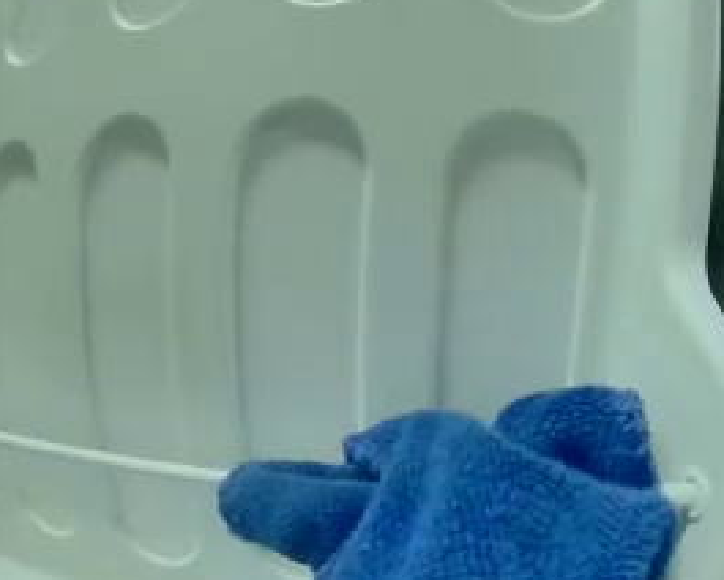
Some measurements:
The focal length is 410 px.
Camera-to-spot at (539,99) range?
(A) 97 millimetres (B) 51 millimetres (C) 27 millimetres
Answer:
(A) 97 millimetres
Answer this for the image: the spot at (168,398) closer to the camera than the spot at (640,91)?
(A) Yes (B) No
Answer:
(B) No
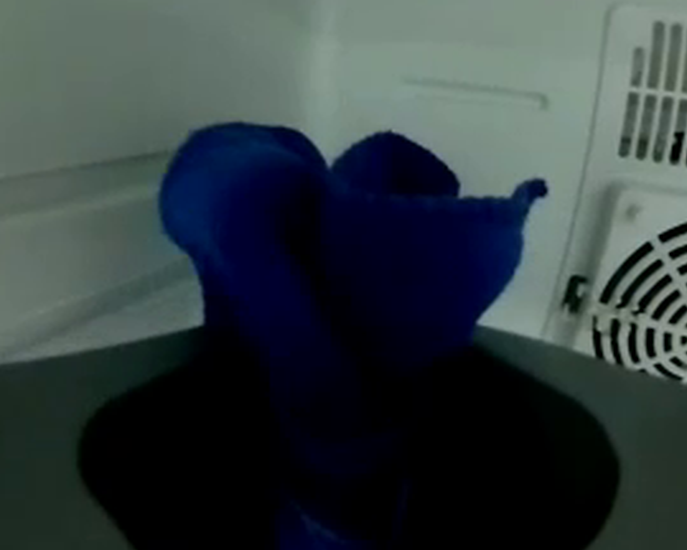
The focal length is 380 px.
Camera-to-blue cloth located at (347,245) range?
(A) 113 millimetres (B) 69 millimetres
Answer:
(B) 69 millimetres
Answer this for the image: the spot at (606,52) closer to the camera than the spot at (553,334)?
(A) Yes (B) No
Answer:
(A) Yes
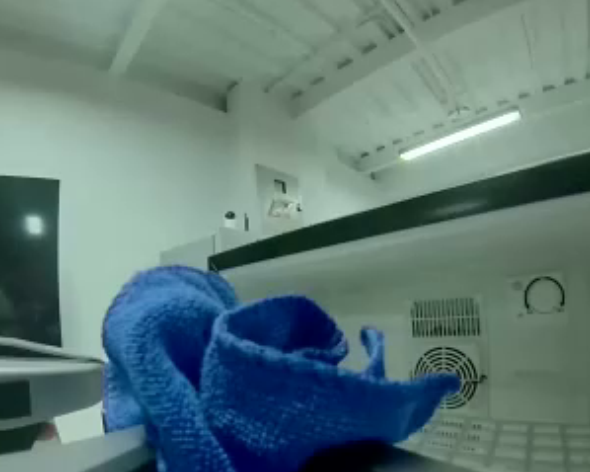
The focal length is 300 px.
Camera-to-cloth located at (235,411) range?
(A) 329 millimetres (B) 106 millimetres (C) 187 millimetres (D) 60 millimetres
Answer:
(D) 60 millimetres
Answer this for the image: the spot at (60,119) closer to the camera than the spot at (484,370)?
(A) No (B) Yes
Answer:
(A) No
